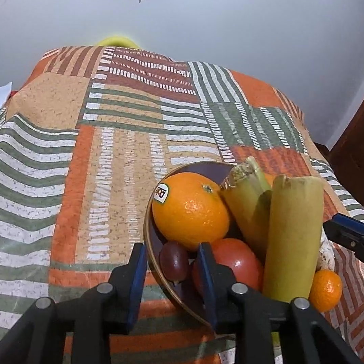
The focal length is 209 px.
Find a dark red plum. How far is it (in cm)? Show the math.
Position in the image: (173, 261)
Edges: (159, 264), (188, 260)
Apparent span = √((188 − 159)² + (264 − 260)²) = 29 px
Real span ≈ 2.0 cm
Distance from the camera = focal length × real span ÷ apparent span = 209 × 2.0 ÷ 29 = 14.4 cm
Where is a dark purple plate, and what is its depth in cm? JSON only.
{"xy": [154, 266], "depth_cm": 13.6}
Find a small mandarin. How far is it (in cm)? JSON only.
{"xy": [325, 290], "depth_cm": 11.7}
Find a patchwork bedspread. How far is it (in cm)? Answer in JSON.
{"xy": [37, 198], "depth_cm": 16.3}
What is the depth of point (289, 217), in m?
0.097
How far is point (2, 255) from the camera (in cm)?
11.5
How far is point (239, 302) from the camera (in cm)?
6.9
